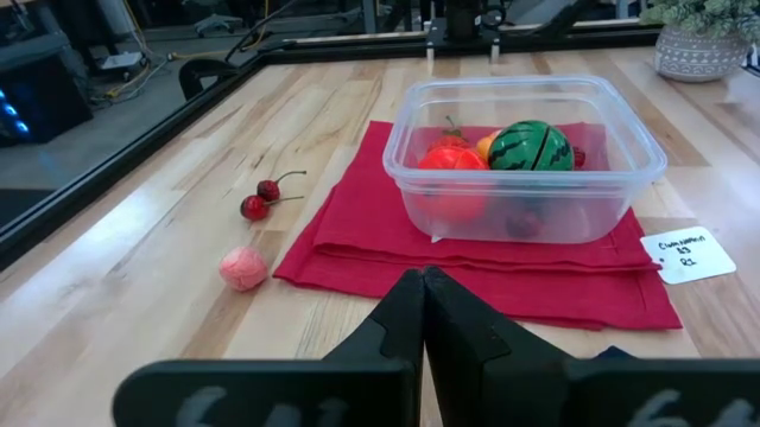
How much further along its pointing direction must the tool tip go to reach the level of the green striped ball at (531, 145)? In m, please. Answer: 0.174 meters.
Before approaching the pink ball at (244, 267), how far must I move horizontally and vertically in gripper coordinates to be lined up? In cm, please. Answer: Left by 10.5 centimeters and down by 6.5 centimeters.
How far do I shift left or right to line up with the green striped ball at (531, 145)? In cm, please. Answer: Right by 9.3 centimeters.
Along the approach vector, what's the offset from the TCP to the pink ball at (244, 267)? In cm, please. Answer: 13.6 centimeters.
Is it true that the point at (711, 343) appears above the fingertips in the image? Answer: No.
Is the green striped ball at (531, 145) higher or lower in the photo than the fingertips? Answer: Higher.
